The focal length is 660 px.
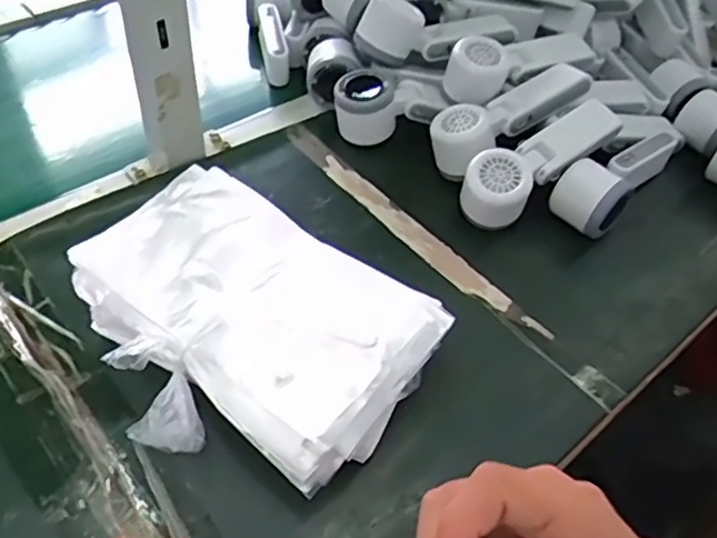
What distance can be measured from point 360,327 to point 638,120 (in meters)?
0.43

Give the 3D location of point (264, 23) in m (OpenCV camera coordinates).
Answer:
(-0.107, -0.277, 0.748)

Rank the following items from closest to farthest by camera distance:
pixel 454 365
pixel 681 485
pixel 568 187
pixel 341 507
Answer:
1. pixel 341 507
2. pixel 454 365
3. pixel 568 187
4. pixel 681 485

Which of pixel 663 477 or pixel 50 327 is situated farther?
pixel 663 477

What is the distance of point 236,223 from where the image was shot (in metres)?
0.49

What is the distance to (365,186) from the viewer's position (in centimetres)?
63.2

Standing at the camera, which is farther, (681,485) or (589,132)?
(681,485)

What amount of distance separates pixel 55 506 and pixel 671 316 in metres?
0.49

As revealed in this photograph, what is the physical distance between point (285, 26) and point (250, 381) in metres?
0.47

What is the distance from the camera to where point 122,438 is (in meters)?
0.44

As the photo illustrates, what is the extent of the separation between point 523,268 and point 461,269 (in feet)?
0.19

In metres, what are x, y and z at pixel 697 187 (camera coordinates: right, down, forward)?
(0.344, -0.083, 0.674)

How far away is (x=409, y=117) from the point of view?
2.176ft

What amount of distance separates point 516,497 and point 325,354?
8.01 inches

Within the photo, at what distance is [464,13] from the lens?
707 millimetres

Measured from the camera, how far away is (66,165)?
1.41 metres

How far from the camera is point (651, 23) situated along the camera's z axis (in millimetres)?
749

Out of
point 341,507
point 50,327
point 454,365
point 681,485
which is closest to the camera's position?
point 341,507

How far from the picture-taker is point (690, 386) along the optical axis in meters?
1.36

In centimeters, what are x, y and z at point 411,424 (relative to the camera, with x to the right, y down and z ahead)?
(4.4, 12.8, 54.7)

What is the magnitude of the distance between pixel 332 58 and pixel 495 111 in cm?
17.5

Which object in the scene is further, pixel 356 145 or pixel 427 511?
pixel 356 145

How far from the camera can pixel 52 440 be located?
1.450ft
